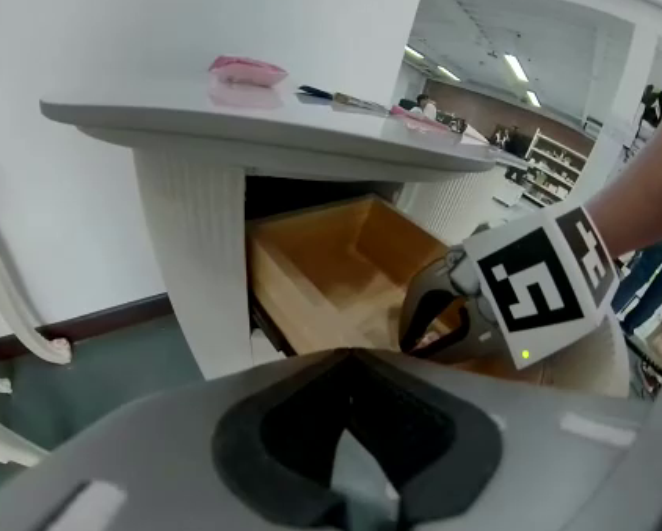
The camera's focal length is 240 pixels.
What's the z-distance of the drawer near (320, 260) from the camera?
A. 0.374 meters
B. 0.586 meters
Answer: A
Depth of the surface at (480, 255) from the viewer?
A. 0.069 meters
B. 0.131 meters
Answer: B
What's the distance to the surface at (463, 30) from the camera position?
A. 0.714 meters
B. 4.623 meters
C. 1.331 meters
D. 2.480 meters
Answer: D
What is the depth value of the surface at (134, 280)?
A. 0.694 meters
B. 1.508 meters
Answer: A
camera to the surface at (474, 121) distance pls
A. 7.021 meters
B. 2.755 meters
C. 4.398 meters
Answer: C
